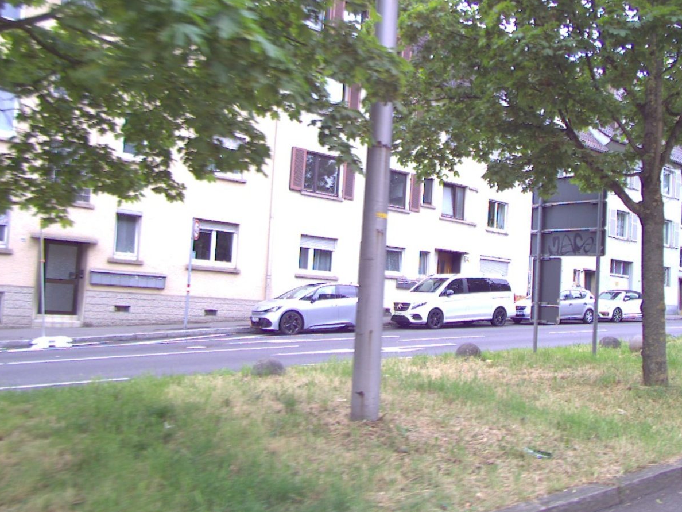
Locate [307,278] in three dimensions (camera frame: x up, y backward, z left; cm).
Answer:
(-83, -2093, 119)

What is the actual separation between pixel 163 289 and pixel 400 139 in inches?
497

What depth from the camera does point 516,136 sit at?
7077 millimetres

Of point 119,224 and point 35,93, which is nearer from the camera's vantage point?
point 35,93

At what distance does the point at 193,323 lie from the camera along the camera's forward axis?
17.1 meters

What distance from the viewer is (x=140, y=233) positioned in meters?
18.0

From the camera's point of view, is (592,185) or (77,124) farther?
(592,185)

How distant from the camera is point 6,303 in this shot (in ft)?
53.0

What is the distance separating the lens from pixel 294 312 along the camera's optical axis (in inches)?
662

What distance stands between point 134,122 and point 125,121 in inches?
3.1

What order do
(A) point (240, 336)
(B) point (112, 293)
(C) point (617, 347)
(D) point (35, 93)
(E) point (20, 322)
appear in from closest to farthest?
(D) point (35, 93) < (C) point (617, 347) < (A) point (240, 336) < (E) point (20, 322) < (B) point (112, 293)

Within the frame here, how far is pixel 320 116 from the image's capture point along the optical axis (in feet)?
15.5

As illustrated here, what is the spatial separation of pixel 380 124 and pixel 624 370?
4861 mm

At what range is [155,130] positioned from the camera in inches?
229

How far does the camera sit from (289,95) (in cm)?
278

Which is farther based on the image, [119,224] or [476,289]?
[476,289]

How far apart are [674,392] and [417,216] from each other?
688 inches

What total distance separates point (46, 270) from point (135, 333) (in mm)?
3513

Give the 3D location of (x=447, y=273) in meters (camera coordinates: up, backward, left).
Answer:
(-0.60, -20.08, -3.84)

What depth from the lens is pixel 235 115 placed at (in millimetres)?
3909

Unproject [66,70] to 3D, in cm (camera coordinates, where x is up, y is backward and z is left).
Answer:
(76, -254, 118)

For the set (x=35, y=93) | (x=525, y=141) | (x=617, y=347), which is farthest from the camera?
(x=617, y=347)

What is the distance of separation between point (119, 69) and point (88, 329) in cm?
1447
